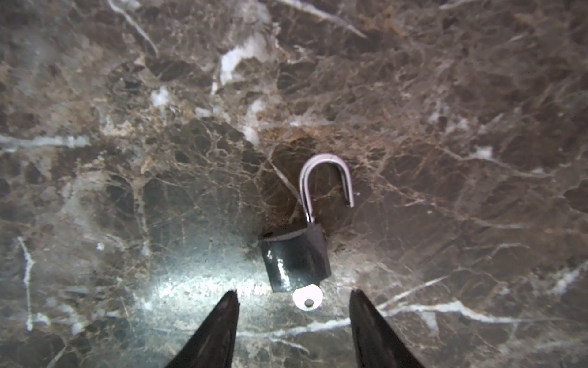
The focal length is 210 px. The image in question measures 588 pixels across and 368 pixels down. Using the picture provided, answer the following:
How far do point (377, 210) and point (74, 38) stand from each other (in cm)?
16.0

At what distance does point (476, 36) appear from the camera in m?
0.094

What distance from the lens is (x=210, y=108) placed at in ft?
0.319

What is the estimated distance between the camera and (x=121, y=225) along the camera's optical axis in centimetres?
10.8

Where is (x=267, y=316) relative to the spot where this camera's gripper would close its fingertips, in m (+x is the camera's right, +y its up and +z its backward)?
(-0.014, -0.022, -0.027)

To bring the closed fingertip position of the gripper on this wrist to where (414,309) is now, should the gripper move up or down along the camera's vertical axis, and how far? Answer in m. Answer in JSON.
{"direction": "down", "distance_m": 0.020}

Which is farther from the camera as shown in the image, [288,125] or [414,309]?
[414,309]

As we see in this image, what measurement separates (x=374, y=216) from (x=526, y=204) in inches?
3.29

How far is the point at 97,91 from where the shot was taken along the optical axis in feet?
0.311

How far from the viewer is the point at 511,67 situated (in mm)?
97

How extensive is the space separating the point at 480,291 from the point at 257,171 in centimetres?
14.6

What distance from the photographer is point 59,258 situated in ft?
0.365

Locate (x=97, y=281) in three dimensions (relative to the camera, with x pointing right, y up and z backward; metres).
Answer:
(-0.109, -0.050, -0.115)

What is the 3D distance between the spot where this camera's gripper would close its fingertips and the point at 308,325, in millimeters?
43

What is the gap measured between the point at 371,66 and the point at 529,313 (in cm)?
16.9

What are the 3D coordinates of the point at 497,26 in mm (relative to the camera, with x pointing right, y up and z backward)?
(93, 67, -93)

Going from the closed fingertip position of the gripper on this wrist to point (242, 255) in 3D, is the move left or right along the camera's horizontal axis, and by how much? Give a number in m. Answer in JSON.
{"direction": "left", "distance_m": 0.027}

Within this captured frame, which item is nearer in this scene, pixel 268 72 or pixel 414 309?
pixel 268 72

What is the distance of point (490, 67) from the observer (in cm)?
9.7

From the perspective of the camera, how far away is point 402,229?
11.3cm

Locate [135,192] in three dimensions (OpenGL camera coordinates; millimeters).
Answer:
(-80, -3, -105)

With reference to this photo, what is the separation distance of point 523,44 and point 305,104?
10.3cm

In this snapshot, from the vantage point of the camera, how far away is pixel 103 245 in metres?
0.110

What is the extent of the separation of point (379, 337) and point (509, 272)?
4.50 inches
